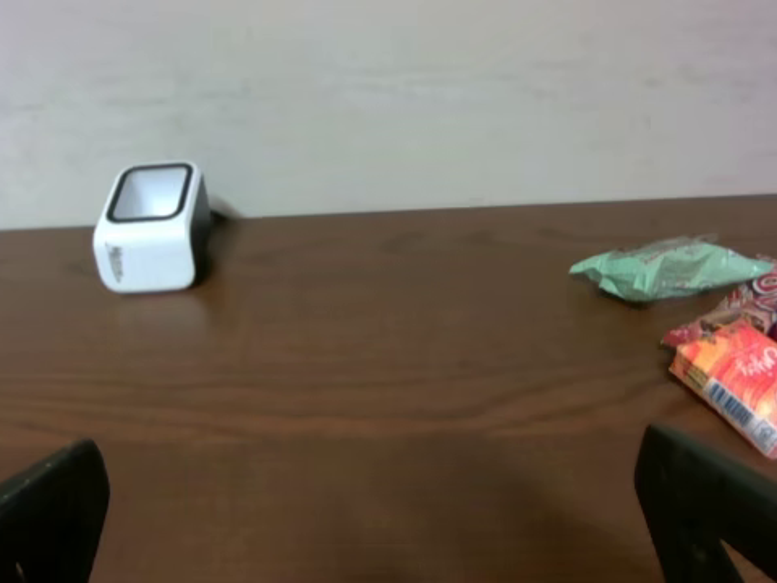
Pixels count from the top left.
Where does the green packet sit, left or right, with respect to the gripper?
right
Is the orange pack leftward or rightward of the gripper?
right
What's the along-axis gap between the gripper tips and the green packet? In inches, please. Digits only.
12.0
